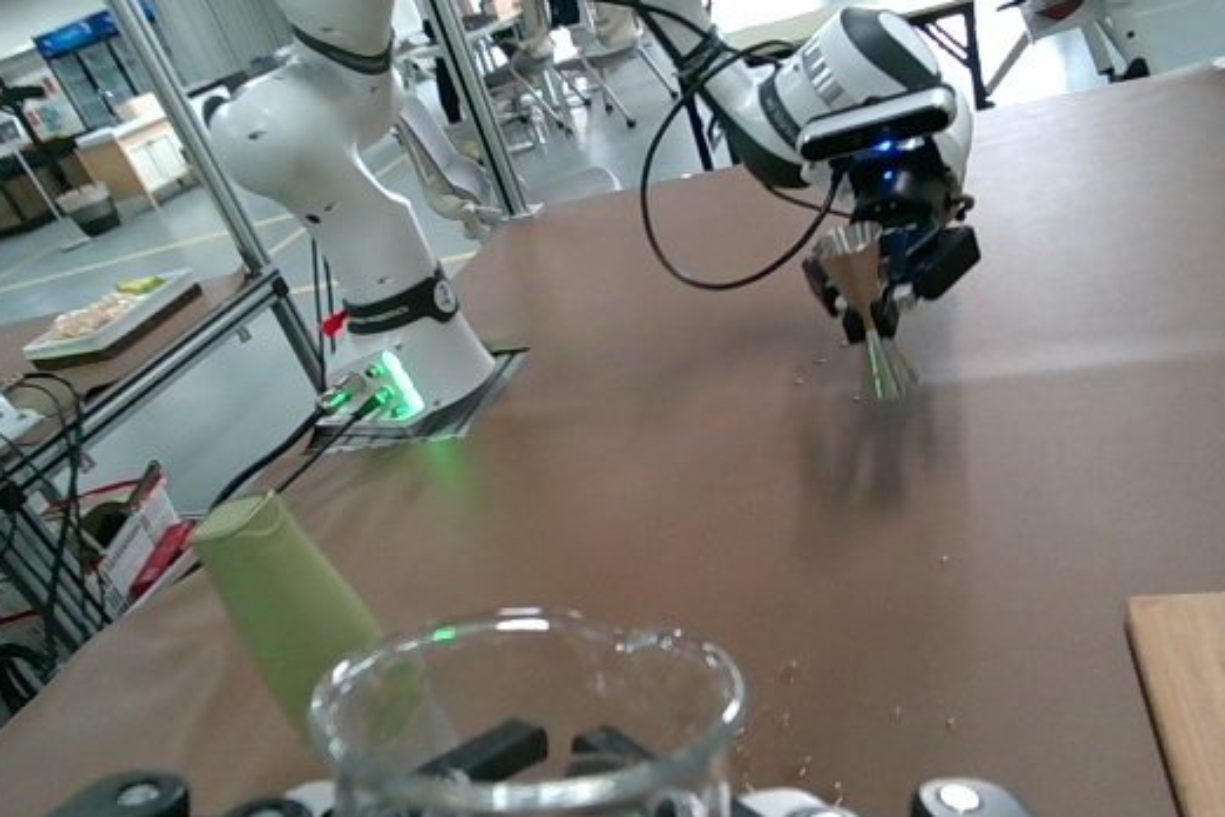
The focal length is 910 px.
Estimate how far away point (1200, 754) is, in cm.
43.7
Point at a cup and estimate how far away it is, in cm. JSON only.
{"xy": [526, 759], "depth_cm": 13.7}
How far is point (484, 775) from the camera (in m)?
0.129
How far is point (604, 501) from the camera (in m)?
0.808
